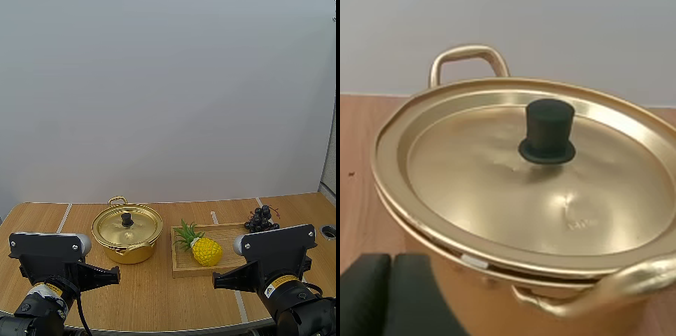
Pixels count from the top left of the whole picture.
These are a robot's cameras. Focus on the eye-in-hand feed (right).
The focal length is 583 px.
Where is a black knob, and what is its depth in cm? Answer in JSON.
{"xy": [548, 130], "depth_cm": 27.6}
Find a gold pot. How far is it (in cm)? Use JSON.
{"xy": [551, 226], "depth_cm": 24.8}
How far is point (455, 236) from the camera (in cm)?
23.8
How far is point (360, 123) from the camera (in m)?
0.456
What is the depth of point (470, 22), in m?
0.463
